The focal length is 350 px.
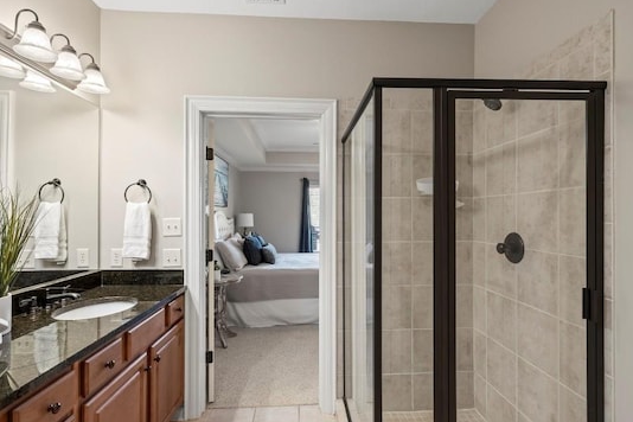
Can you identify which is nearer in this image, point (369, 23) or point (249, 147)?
point (369, 23)

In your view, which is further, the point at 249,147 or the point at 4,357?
the point at 249,147

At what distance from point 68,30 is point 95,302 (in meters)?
1.55

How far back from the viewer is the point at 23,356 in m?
1.14

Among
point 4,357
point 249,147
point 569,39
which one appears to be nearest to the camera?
point 4,357

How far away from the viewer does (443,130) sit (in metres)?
1.38

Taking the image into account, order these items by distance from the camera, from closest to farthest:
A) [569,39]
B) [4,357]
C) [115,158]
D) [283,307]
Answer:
[4,357] → [569,39] → [115,158] → [283,307]

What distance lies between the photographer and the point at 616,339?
1.31 meters

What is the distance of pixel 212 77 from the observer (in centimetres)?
232

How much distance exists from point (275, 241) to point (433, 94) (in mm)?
6185

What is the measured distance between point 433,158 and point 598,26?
33.2 inches

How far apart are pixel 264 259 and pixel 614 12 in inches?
166

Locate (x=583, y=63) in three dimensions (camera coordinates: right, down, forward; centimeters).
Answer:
(113, -62, 148)

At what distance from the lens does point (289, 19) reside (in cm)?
235

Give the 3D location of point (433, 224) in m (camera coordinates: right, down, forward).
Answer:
(0.47, 0.06, 1.39)

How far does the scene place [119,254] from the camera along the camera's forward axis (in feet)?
7.42

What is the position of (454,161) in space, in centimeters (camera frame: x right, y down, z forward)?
(55, -19, 137)

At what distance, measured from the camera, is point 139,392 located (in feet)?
5.43

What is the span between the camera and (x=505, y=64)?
2.04m

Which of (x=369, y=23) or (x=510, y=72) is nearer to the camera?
(x=510, y=72)

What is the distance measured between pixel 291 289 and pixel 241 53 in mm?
2623

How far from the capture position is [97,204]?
2.25m

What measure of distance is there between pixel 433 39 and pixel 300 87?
3.16ft
